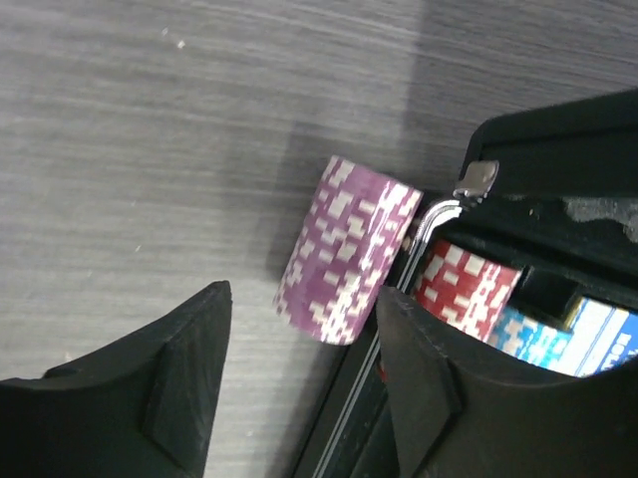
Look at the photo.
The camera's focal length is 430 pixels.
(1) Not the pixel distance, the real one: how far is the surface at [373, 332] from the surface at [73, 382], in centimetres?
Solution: 13.4 cm
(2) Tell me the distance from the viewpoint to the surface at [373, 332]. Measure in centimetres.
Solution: 18.1 cm
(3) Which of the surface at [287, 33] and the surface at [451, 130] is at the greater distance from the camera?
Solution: the surface at [451, 130]
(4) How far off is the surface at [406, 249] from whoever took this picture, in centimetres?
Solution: 17.3 cm
